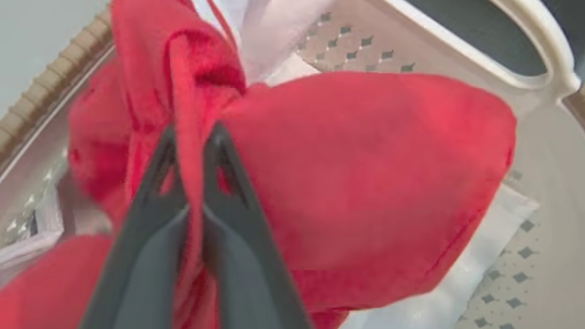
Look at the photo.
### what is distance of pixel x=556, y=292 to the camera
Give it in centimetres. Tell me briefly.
The camera is separated from pixel x=556, y=292 by 22.9cm.

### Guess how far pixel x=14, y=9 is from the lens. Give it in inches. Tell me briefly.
Seen from the camera, pixel x=14, y=9 lies at a depth of 10.3in.

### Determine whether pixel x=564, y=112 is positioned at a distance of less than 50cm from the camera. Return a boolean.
True

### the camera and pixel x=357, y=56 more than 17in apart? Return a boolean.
False

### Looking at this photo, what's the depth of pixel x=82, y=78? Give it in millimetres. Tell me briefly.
Pixel x=82, y=78 lies at roughly 157mm from the camera.

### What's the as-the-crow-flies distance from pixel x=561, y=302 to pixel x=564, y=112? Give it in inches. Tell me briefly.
Pixel x=561, y=302 and pixel x=564, y=112 sit about 3.1in from each other.

